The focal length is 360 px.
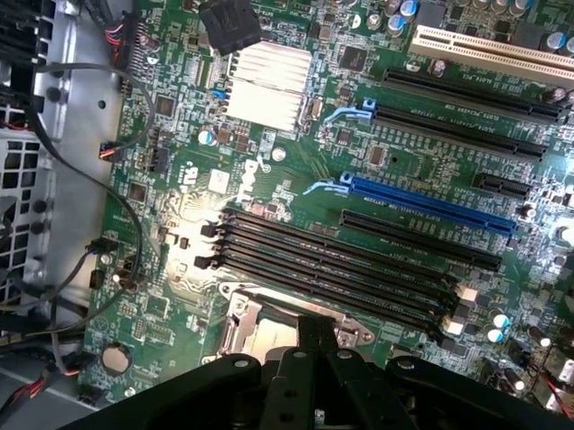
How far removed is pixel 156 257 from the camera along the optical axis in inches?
9.32

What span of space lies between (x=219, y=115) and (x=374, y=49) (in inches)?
3.78

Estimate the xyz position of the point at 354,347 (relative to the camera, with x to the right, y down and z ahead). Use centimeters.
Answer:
(4.2, 8.1, 21.6)

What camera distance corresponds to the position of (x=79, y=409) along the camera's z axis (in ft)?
0.829

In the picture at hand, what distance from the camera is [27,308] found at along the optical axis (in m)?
0.267

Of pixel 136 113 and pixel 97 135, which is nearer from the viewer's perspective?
pixel 136 113

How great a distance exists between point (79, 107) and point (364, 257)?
0.219 m

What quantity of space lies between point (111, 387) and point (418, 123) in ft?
0.906

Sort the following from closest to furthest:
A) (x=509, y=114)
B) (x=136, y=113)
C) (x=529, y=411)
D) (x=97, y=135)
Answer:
(x=529, y=411) < (x=509, y=114) < (x=136, y=113) < (x=97, y=135)

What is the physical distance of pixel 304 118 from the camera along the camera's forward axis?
205 mm

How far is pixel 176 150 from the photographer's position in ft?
0.732

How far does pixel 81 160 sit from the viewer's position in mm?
253

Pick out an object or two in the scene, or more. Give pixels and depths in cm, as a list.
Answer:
- cpu [270,341]: 22.1 cm
- socket [238,323]: 22.8 cm

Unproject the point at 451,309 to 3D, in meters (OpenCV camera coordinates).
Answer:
(0.090, 0.052, 0.192)

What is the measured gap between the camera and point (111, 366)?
0.823ft

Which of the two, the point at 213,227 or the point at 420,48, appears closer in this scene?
the point at 420,48

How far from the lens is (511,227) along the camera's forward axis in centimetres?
18.5

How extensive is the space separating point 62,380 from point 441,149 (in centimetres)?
31.1
